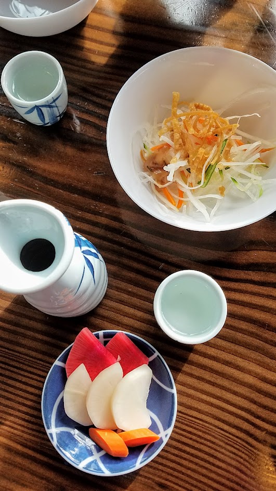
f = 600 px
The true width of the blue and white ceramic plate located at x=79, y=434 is 9.9 centimetres.
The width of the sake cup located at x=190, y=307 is 5.4 centimetres.
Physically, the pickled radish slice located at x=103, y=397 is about 4.4 centimetres in length.
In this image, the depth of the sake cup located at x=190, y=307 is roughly 45.0 centimetres.
